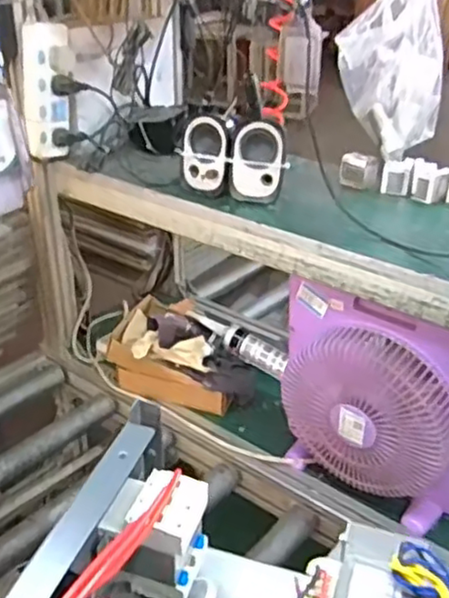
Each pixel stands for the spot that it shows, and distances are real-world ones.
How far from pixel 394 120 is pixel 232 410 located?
0.567 meters

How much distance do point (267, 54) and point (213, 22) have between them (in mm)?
277

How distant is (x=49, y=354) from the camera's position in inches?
54.11

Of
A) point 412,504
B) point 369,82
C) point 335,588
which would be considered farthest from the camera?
point 369,82

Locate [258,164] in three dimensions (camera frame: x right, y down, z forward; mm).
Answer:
(50, -198, 983)

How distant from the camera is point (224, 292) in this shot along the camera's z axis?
1773 millimetres

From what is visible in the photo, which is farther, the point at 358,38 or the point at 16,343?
the point at 16,343

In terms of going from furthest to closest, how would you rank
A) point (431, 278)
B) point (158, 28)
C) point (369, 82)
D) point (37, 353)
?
point (37, 353), point (158, 28), point (369, 82), point (431, 278)

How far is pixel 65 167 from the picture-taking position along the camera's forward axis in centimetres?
117.3

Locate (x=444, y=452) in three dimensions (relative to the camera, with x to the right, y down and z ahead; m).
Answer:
(0.291, 0.203, 0.871)

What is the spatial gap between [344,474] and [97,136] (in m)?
0.718

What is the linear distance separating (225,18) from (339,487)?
0.932 m

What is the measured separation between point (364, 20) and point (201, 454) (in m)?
0.767

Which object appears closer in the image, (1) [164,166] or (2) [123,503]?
(2) [123,503]

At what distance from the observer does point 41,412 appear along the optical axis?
1.423 m

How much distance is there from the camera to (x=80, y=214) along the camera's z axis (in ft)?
5.810

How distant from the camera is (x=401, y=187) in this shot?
1.040 m

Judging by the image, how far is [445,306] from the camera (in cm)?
78.9

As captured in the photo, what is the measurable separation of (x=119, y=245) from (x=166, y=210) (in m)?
0.760

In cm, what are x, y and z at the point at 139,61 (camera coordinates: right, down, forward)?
(-15.7, -43.8, 123.5)

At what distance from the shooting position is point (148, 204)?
3.460 ft

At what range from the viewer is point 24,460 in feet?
3.679

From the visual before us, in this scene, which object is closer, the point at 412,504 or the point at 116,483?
the point at 116,483
